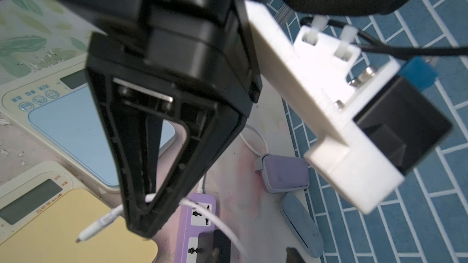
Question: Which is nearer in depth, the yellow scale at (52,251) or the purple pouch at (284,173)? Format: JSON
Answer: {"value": "yellow scale"}

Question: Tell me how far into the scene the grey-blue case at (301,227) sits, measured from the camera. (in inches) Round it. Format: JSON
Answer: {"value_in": 17}

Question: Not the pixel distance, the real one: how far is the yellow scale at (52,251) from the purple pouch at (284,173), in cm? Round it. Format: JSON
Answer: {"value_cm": 40}

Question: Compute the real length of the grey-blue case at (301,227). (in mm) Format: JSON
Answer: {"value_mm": 164}

